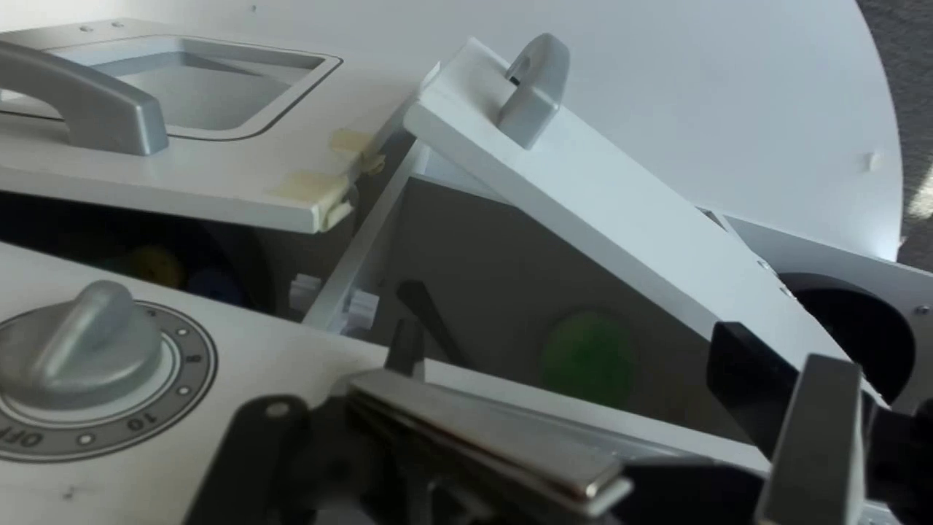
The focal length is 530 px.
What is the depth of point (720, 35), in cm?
44.2
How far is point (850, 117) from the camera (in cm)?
46.6
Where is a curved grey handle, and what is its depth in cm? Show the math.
Pixel: (111, 114)
Opposite edges: (69, 136), (92, 68)
Size in pixels = √((92 − 69)² + (136 − 68)²) = 72 px
Physical size ≈ 2.4 cm
Depth = focal length × physical size / size in pixels = 530 × 2.4 / 72 = 17.7 cm
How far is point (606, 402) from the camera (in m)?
0.34
